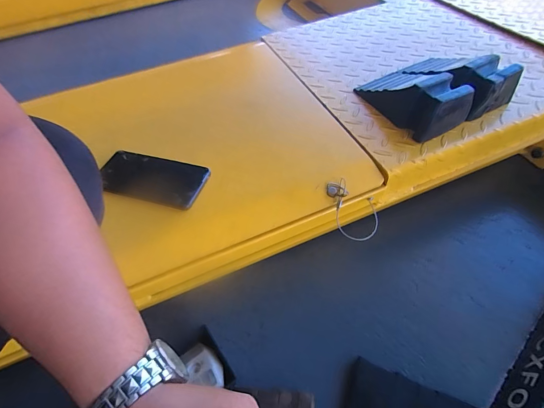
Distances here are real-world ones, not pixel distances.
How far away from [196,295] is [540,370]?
1.539ft

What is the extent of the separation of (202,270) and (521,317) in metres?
0.49

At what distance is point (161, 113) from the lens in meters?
0.57

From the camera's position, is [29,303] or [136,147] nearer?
[29,303]

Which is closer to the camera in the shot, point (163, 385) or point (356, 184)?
point (163, 385)

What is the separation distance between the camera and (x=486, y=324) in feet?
1.57

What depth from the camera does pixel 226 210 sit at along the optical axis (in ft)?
1.42

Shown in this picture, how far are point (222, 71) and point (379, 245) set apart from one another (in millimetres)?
469

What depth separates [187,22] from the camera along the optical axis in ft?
4.13

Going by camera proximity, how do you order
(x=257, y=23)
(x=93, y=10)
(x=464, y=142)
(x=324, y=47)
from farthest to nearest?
(x=93, y=10), (x=257, y=23), (x=324, y=47), (x=464, y=142)

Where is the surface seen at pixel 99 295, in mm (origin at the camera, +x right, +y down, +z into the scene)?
(-123, 65, 226)

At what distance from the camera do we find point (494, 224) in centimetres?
58.0

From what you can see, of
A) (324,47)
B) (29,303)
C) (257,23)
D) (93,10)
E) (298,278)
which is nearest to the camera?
(29,303)

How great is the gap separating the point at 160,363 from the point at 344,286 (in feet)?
1.25

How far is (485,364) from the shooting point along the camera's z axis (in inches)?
17.61

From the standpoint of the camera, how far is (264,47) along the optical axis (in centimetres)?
68.5

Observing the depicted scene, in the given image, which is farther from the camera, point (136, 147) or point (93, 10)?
point (93, 10)

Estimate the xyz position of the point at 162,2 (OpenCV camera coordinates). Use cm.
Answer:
(-47.6, -87.8, 136.0)

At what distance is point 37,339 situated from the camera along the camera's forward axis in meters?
0.21

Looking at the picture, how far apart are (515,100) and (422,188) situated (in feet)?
0.71

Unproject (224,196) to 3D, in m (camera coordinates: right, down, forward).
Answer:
(-0.068, -0.011, 0.444)

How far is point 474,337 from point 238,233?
39.2 centimetres

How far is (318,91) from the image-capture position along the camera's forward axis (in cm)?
56.8
